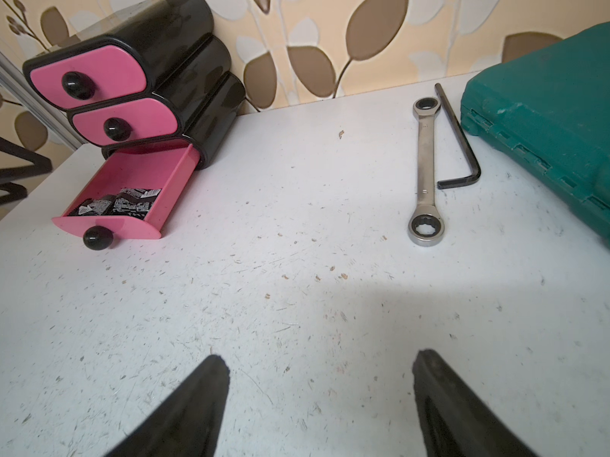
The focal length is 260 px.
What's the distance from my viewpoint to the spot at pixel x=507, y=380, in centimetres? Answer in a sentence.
From the viewpoint of this photo, the spot at pixel x=507, y=380 is 17.0 centimetres away.

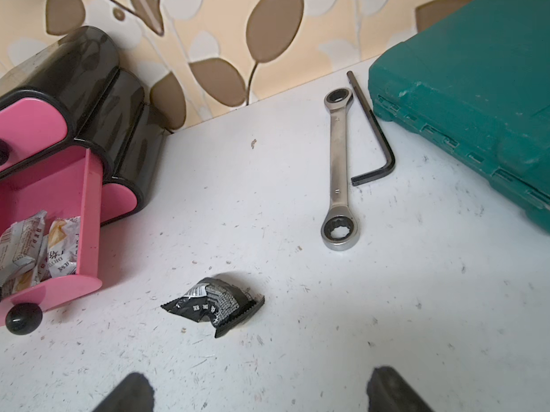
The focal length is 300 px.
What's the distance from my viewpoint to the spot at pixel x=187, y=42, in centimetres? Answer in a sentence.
From the viewpoint of this photo, the spot at pixel x=187, y=42 is 45.1 centimetres away.

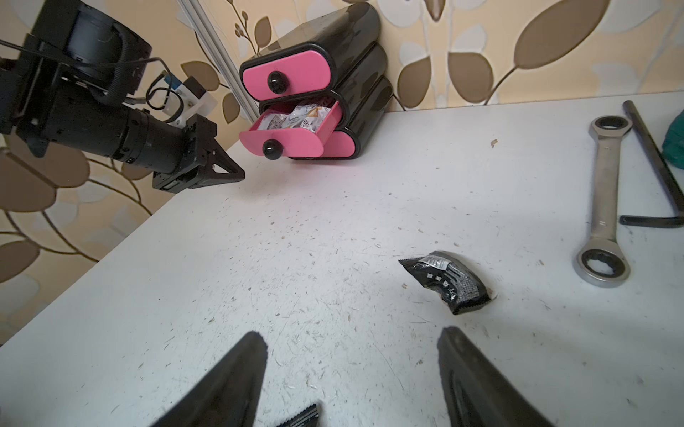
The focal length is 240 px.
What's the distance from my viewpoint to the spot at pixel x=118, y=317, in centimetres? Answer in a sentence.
From the viewpoint of this photo, the spot at pixel x=118, y=317 is 37.1 centimetres away.

